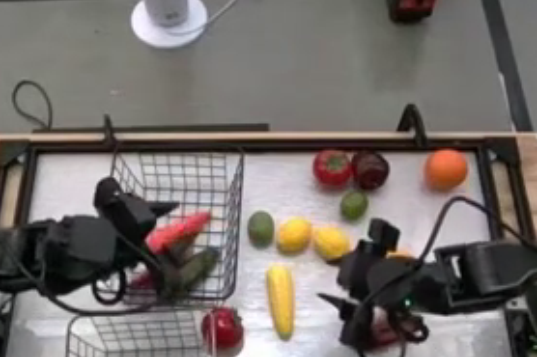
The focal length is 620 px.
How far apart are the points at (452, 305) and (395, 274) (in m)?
0.08
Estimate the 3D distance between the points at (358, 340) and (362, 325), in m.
0.02
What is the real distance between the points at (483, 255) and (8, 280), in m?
0.56
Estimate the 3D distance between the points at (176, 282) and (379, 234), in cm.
28.6
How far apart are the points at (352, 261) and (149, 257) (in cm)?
26.7
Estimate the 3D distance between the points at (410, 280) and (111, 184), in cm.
41.1
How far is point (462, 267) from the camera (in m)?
0.74
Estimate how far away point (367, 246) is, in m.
0.86
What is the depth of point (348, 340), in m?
0.82
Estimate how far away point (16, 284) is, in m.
0.73
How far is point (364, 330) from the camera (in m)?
0.83
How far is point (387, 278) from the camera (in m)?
0.73
